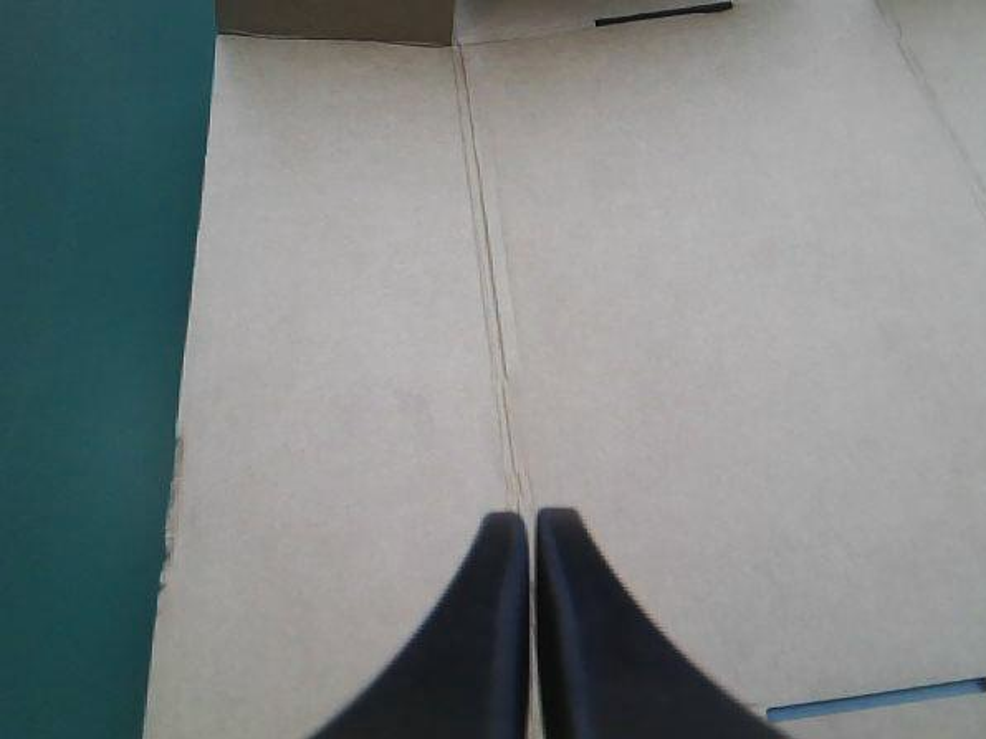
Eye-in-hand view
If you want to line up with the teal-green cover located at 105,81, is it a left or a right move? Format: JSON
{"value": "left"}
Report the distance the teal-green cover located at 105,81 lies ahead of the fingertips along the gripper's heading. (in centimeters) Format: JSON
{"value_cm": 27.0}
